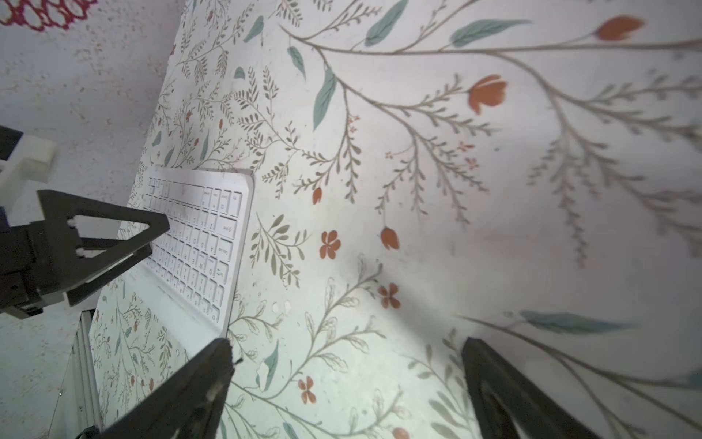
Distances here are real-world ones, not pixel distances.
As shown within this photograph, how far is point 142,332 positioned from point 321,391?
0.931 feet

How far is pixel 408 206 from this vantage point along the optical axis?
0.122 meters

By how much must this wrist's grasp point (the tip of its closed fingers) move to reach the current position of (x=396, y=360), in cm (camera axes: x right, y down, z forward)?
(2.2, 1.3, 2.1)

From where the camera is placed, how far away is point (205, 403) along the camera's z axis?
8.2cm

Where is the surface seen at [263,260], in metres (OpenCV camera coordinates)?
(-0.063, 0.031, 0.182)

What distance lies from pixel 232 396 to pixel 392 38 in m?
0.249

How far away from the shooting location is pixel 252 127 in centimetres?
21.2

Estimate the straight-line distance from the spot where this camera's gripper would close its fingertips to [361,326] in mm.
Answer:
34

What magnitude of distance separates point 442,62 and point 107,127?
0.524 metres

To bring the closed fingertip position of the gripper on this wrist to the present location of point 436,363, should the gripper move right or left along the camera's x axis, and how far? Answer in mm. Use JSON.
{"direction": "right", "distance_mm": 38}

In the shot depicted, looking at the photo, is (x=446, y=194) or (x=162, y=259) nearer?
(x=446, y=194)

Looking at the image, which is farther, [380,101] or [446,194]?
[380,101]

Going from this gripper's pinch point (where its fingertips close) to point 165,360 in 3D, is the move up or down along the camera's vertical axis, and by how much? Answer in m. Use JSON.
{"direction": "down", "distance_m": 0.089}

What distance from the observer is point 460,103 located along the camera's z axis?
114 millimetres

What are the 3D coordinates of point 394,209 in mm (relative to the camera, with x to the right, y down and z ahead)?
(24, -3, 126)

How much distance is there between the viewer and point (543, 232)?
0.297ft

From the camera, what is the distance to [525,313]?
9.1cm

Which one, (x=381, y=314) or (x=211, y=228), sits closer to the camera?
(x=381, y=314)

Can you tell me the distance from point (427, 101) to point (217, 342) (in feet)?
0.442

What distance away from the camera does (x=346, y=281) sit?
137 millimetres

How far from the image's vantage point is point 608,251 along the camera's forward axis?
0.080 meters

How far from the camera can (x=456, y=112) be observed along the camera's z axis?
0.115 meters

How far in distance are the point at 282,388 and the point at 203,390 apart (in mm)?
90

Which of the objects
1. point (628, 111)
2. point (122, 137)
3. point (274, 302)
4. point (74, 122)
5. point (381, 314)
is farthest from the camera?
point (122, 137)

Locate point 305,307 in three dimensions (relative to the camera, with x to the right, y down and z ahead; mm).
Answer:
(-26, 53, 152)

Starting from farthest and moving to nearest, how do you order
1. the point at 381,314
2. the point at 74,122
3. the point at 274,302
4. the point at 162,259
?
the point at 74,122 > the point at 162,259 > the point at 274,302 > the point at 381,314

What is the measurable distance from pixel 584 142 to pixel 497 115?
0.103ft
